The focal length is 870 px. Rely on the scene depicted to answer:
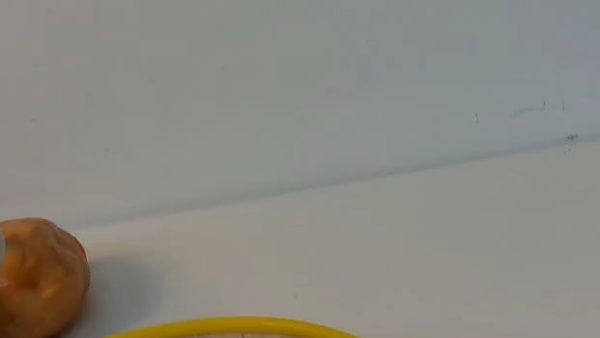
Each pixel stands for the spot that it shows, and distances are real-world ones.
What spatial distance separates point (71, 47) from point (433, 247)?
25.4 cm

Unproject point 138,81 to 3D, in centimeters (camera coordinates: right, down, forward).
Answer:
(-10.0, -5.5, 57.4)

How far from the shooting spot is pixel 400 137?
1.946 ft

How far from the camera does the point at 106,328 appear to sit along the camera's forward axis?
49.6cm

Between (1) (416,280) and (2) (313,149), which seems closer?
(1) (416,280)

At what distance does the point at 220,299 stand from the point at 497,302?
0.15m

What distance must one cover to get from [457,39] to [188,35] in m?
0.17

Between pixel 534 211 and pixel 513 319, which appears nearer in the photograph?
pixel 513 319

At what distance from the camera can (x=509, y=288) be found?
1.470 feet

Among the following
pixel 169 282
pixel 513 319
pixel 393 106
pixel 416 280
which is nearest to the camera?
pixel 513 319

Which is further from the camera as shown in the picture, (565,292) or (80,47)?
(80,47)

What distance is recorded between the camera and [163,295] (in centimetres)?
51.3

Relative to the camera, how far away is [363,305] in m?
0.46

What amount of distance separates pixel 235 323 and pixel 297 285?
121 mm

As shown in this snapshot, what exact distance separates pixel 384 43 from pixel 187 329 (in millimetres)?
255

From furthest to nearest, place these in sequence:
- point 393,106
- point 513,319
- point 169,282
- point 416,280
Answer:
point 393,106 > point 169,282 > point 416,280 > point 513,319

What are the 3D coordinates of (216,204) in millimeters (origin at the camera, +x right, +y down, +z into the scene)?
(-56, 24, 609)

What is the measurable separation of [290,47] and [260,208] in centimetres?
10.7

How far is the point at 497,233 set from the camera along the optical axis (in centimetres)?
50.0

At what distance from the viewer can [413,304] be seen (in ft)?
1.49

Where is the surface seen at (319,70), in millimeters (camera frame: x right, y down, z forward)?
(13, -64, 571)

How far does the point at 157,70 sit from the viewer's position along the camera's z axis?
57.1 centimetres

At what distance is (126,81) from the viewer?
1.885 feet
